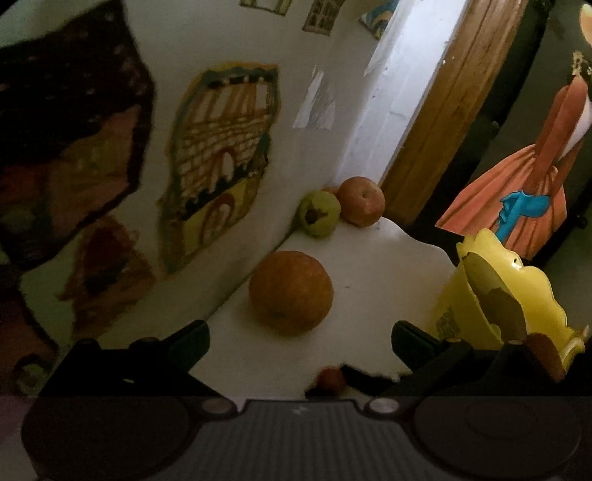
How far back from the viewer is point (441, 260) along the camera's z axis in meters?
0.40

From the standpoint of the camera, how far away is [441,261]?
0.40 m

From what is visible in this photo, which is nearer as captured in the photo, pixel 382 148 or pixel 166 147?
pixel 166 147

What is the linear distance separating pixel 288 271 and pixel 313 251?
123 mm

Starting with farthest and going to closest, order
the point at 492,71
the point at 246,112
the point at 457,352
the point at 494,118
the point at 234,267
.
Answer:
the point at 494,118 → the point at 492,71 → the point at 234,267 → the point at 246,112 → the point at 457,352

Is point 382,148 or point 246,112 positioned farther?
point 382,148

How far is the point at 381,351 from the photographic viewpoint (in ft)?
0.80

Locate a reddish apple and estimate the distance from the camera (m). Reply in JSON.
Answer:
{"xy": [362, 201], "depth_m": 0.362}

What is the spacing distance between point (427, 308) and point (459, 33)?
37.0 cm

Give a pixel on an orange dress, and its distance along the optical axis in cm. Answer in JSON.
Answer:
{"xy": [529, 179], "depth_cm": 59.2}

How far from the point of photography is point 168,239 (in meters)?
0.11

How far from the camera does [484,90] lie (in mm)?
289

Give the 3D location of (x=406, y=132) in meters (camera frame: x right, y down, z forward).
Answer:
(0.158, -0.157, 0.367)

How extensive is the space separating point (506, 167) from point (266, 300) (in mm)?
710

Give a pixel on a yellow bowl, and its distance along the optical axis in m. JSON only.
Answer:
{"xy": [529, 291], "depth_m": 0.268}

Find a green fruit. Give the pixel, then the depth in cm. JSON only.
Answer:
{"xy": [320, 214], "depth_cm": 31.2}

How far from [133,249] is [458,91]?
410 millimetres

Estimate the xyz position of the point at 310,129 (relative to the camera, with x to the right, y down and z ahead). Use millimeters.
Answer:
(11, -89, 218)

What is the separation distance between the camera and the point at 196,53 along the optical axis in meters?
0.07

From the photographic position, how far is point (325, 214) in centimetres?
31.4

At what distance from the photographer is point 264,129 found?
5.65 inches
